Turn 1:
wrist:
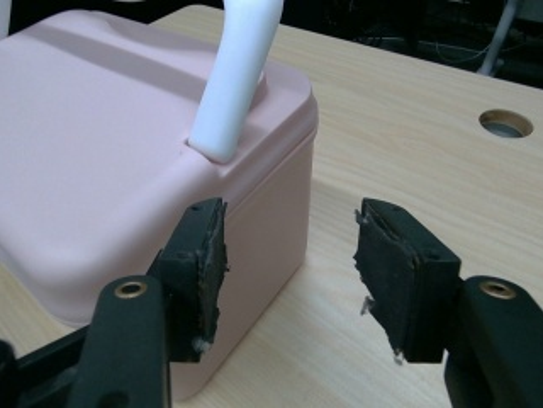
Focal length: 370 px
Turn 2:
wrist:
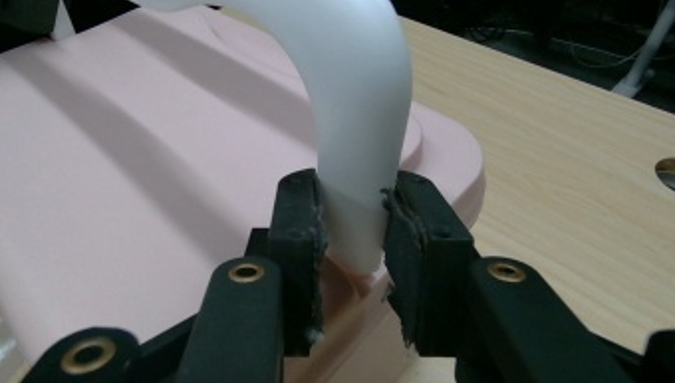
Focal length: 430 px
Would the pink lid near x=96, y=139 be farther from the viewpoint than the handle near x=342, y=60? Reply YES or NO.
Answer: YES
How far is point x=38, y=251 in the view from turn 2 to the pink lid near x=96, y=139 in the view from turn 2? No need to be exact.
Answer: Roughly 65 millimeters
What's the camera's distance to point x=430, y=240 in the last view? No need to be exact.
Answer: Roughly 73 millimeters
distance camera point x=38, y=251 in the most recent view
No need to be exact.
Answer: Roughly 103 millimeters
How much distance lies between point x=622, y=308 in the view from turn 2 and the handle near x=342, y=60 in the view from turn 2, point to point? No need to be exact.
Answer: Roughly 281 millimeters
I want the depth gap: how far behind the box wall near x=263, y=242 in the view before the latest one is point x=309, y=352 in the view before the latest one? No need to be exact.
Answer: Roughly 33 millimeters
